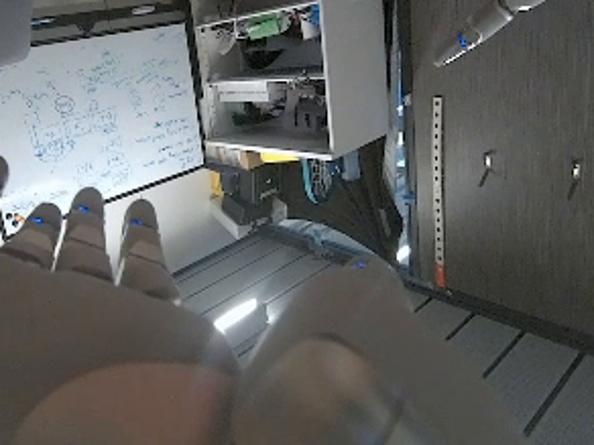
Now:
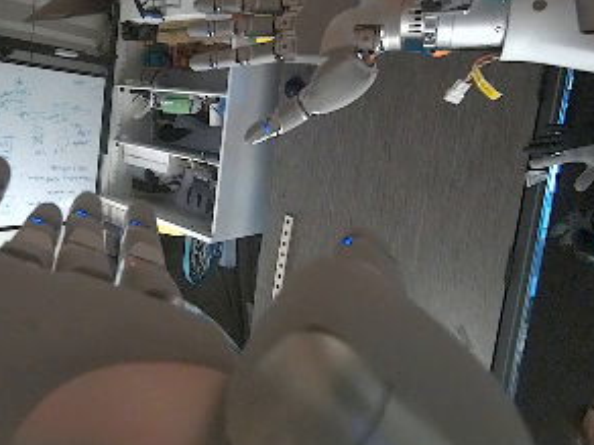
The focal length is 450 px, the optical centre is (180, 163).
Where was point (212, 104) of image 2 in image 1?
[302, 15]
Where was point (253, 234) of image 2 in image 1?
[376, 139]
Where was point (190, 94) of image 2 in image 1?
[276, 12]
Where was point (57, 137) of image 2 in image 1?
[153, 95]
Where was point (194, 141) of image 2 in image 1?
[291, 59]
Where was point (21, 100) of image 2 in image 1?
[112, 70]
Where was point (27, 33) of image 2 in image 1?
[102, 2]
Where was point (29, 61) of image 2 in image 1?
[110, 30]
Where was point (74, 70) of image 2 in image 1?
[153, 24]
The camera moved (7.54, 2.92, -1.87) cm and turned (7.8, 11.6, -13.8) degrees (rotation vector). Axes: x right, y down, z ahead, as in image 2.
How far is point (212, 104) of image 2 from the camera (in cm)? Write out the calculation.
In image 1: (302, 15)
Lens distortion: small, but non-square pixels can throw off triangulation
Depth by eye ≈ 227.9 cm
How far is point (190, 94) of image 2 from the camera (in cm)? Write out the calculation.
In image 1: (276, 12)
Lens distortion: small, but non-square pixels can throw off triangulation
Depth by eye ≈ 231.0 cm
